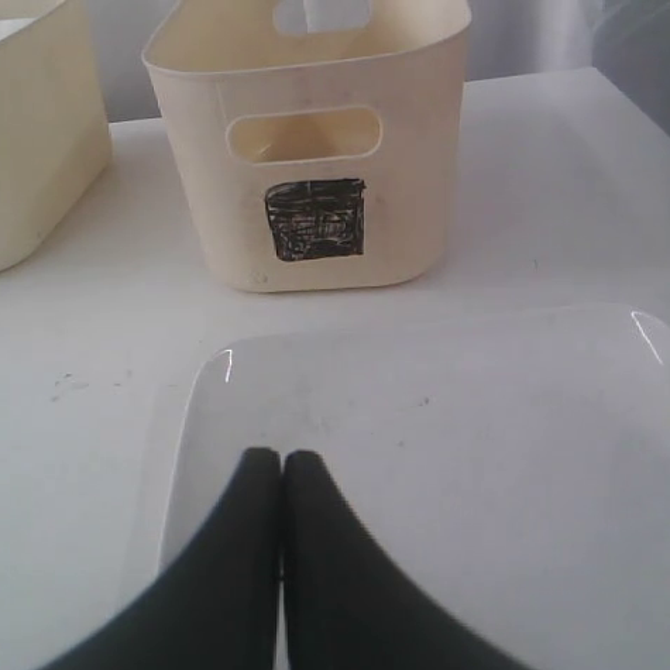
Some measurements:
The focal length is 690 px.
How far must the arm move sideways so the gripper is aligned with the white plate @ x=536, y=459 (cm)? Format: JSON Use signs: + is right. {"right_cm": 12.0}
Distance the end effector must still advance to draw level with the white plate (cm)? Format: JSON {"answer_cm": 17.2}
